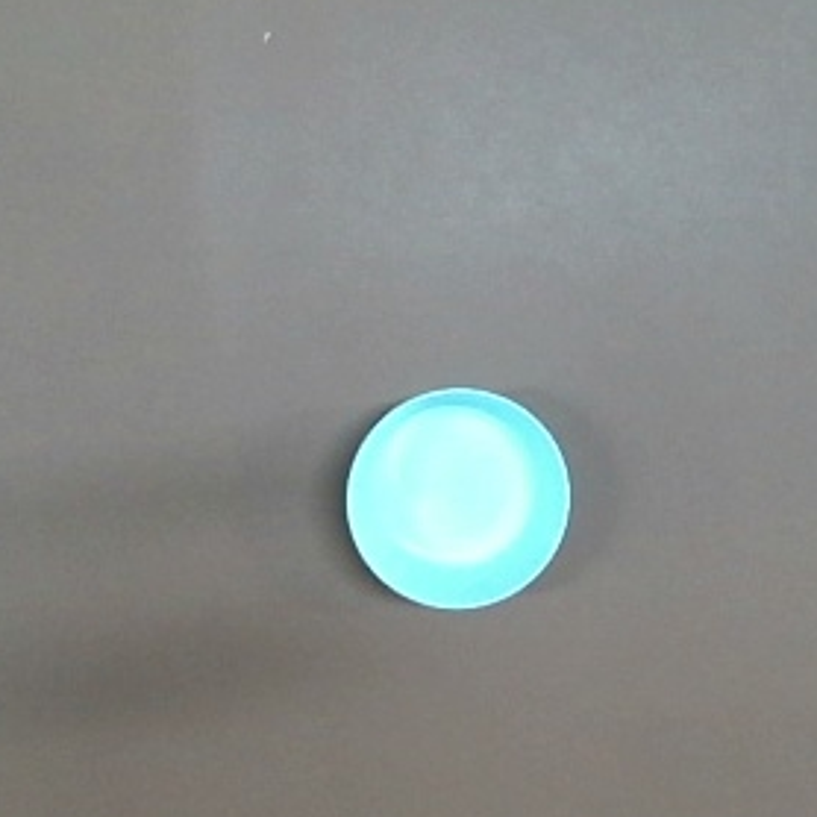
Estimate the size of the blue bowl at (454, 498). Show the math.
Actual size ≈ 12.4 cm
Edges: (345, 499), (571, 499)
Apparent size = 571 - 345 = 226 px
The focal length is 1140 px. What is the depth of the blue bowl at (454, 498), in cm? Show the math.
Distance = focal length × actual size / apparent size = 1140 × 12.4 / 226 = 62.5 cm
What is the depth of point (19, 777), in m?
0.660
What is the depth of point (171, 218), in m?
0.618
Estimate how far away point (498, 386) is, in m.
0.645
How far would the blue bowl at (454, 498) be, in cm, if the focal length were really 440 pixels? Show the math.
Distance = focal length × actual size / apparent size = 440 × 12.4 / 226 = 24.1 cm
